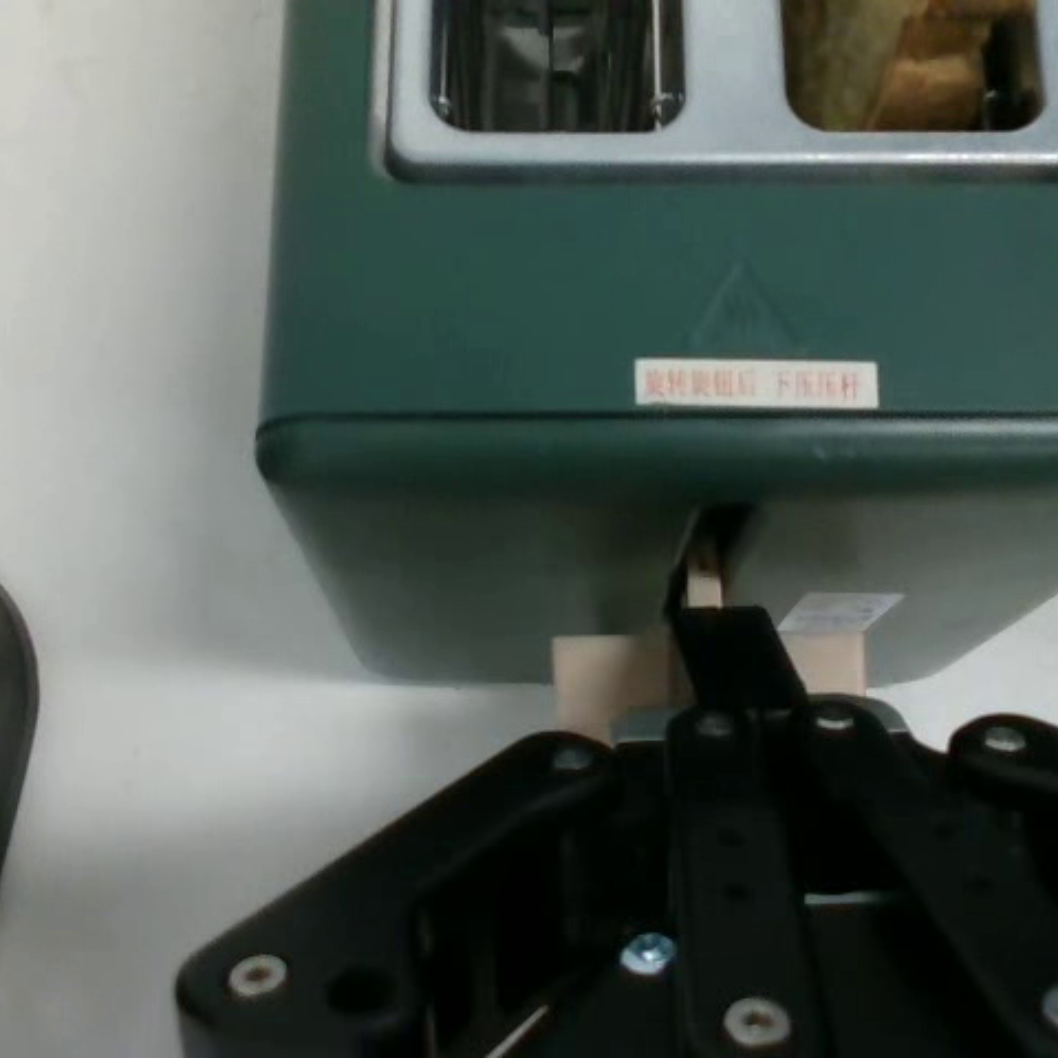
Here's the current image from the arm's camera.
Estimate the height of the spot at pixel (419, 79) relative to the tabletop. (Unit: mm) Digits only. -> 159
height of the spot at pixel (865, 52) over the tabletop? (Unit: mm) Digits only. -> 144
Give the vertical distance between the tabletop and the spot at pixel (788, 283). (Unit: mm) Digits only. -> 159
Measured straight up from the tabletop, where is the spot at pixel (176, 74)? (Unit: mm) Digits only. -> 0
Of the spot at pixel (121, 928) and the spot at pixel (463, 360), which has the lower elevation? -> spot at pixel (121, 928)
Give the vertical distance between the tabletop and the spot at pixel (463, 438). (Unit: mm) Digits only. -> 156
